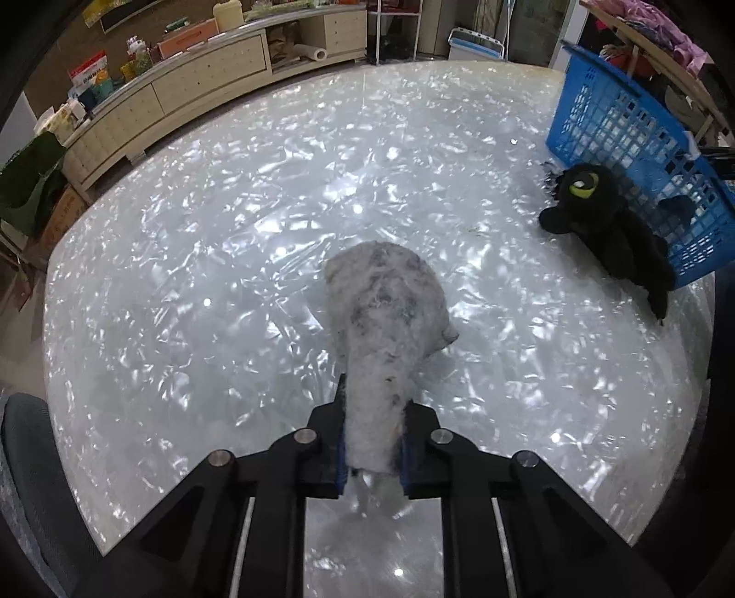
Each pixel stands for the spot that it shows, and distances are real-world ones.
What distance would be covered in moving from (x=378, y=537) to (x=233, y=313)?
0.146 m

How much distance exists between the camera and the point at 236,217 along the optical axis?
0.578 ft

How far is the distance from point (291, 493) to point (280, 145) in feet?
0.822

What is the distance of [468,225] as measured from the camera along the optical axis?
0.178m

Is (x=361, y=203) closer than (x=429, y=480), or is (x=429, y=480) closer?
(x=429, y=480)

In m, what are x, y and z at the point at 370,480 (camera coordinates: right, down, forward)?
(-0.001, 0.084, 0.120)

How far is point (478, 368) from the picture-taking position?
0.464 feet

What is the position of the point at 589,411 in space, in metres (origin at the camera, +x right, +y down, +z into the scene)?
(0.139, 0.066, 0.130)

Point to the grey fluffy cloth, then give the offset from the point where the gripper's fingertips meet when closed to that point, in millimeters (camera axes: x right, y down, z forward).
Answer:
[386,331], offset (5, -27, -36)

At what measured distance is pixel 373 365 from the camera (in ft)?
0.294

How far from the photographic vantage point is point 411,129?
0.221m

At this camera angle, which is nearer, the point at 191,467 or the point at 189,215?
the point at 191,467

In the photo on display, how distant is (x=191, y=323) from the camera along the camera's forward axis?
0.146 m

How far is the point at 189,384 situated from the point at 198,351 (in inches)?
0.81

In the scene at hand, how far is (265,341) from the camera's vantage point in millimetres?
144

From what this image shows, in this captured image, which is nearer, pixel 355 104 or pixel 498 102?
pixel 355 104

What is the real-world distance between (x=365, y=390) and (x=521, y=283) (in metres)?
0.131

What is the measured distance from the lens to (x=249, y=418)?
12.8 centimetres
